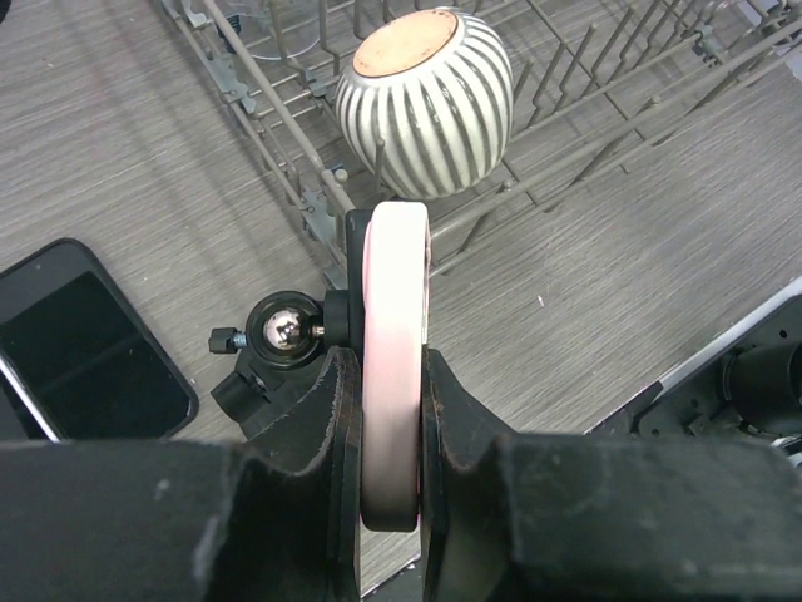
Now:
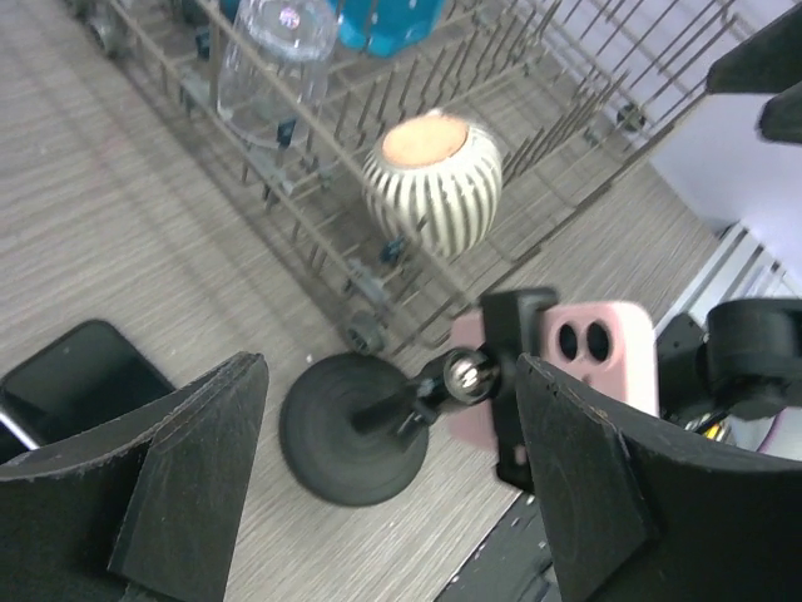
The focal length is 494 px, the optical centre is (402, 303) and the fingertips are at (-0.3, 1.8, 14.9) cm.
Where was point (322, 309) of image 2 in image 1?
[308, 247]
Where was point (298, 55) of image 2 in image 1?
out of view
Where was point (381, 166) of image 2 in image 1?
[349, 77]
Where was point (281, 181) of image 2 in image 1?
[241, 97]
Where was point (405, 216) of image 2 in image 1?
[367, 141]
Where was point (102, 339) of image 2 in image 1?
[72, 259]
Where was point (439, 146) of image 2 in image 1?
[415, 49]
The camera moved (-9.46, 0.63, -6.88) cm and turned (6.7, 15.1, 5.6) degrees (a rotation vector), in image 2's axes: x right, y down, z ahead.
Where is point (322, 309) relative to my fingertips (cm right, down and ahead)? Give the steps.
In image 1: (308, 247)
Lens distortion: small
With the camera's turn undone = (308, 247) rotated by (-6.7, -15.1, -5.6) degrees = (161, 320)
Parallax in x = 161 - 322 = -161 px
Pixels from centre = 161 - 402 = -241 px
Depth = (focal length * move right - pixels from centre * move ahead) / parallax = (494 * (-9.46) - (-241) * (-6.88)) / (-161) = (-4673.24 - 1658.08) / (-161) = -6331.32 / (-161) = 39.3 cm
Right of the camera = (x - centre x) * depth / focal length = (322 - 402) * 39.3 / 494 = -6.4 cm
Down from the camera = (y - centre y) * depth / focal length = (309 - 303) * 39.3 / 494 = 0.5 cm
Offset = (right, down, depth) - fingertips = (-6.4, 0.5, 39.3) - (-0.3, 1.8, 14.9) = (-6.1, -1.3, 24.4) cm
Between the fingers? no
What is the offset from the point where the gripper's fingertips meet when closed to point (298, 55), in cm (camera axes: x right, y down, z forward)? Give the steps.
In image 1: out of view, so can't triangulate
Depth ≈ 32.2 cm
Right of the camera = (x - centre x) * depth / focal length = (298 - 402) * 32.2 / 494 = -6.8 cm
Down from the camera = (y - centre y) * depth / focal length = (55 - 303) * 32.2 / 494 = -16.2 cm
Offset = (right, down, depth) - fingertips = (-6.8, -16.2, 32.2) - (-0.3, 1.8, 14.9) = (-6.5, -18.0, 17.3) cm
Between the fingers? no
